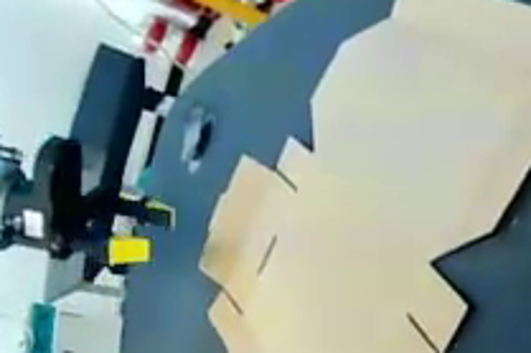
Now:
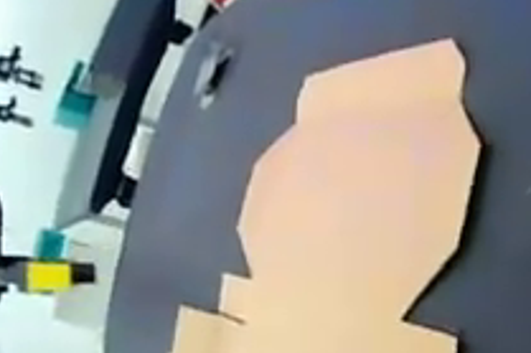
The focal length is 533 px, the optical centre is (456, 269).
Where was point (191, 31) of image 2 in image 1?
[163, 96]
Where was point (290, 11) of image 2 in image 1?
[266, 74]
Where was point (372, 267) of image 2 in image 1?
[374, 300]
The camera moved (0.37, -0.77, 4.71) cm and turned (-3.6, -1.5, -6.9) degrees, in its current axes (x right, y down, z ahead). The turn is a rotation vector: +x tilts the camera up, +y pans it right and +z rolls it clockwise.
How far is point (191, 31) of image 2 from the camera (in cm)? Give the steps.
In image 1: (163, 96)
Lens distortion: too large to triangulate
Depth ≈ 136.9 cm
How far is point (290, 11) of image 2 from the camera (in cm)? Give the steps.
In image 1: (266, 74)
Lens distortion: too large to triangulate
Depth ≈ 53.3 cm
